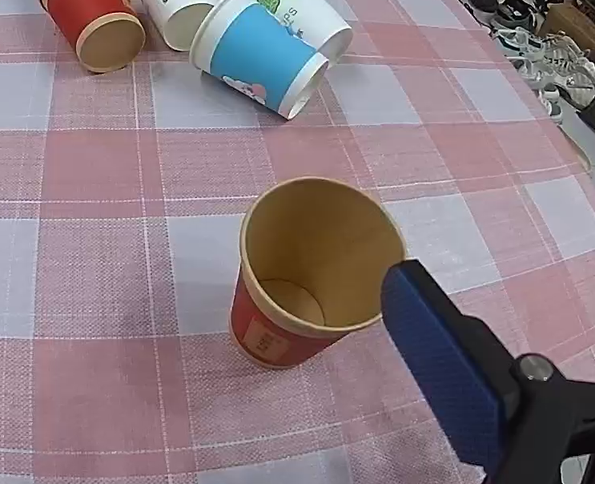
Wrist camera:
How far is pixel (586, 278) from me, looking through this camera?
About 35.7 cm
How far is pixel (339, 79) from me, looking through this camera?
About 40.5 cm
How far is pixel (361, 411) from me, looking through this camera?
About 25.7 cm
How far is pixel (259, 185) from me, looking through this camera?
About 31.9 cm
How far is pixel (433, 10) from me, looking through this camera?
About 53.6 cm
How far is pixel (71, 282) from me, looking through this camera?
About 24.7 cm
